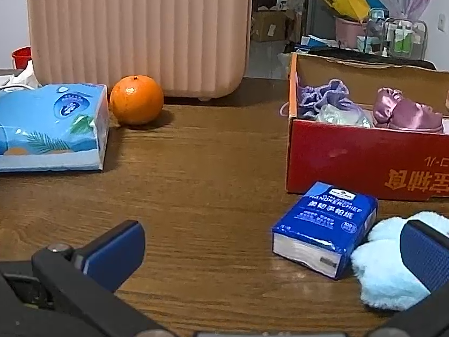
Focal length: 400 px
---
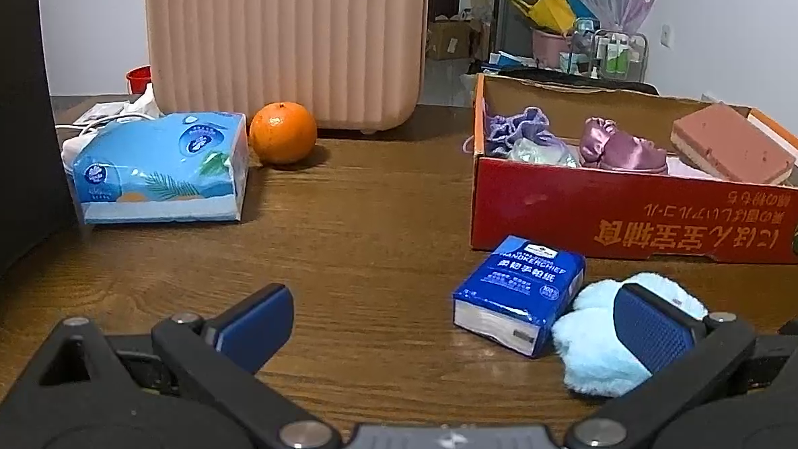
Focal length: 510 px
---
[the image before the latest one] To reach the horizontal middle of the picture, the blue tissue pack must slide left.
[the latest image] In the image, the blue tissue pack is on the right.
